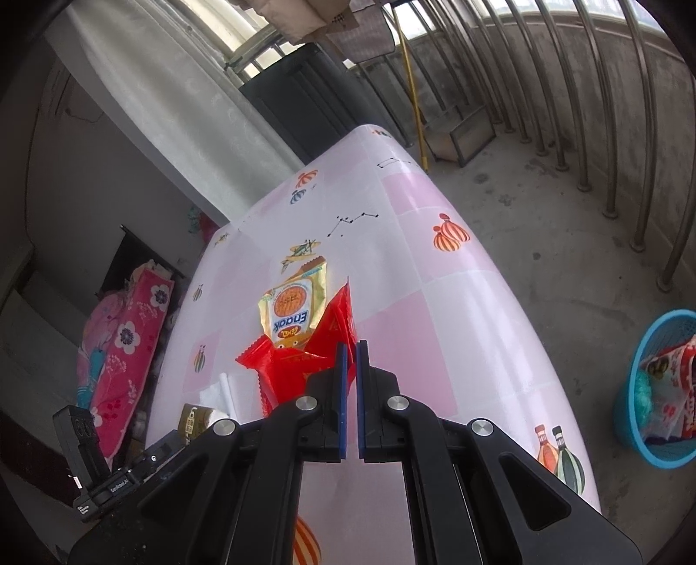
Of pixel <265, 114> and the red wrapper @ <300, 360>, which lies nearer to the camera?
the red wrapper @ <300, 360>
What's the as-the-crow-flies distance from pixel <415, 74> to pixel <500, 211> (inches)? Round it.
37 in
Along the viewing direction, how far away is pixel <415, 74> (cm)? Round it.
107 cm
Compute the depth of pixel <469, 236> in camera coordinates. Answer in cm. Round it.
22 cm
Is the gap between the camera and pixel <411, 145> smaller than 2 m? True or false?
true
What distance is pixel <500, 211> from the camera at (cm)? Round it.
76 cm
